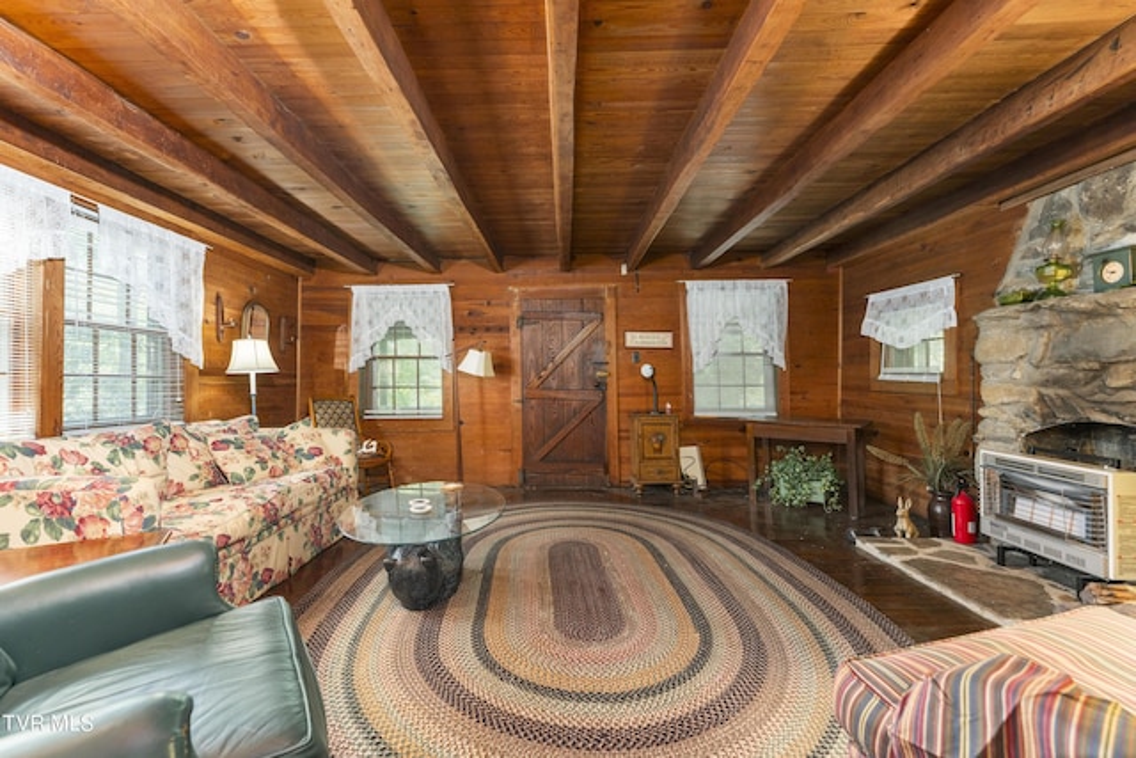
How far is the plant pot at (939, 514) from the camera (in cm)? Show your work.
Edges: (940, 491), (940, 538)
Real size ≈ 30.5 cm
Size in pixels = 538 - 491 = 47 px
Focal length ≈ 460 px
Depth = focal length · real size / size in pixels = 460 · 30.5 / 47 = 298.5 cm
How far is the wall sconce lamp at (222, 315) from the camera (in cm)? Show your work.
Edges: (220, 292), (221, 342)
Real size ≈ 37.8 cm
Size in pixels = √((221 - 220)² + (342 - 292)²) = 50 px
Depth = focal length · real size / size in pixels = 460 · 37.8 / 50 = 347.8 cm
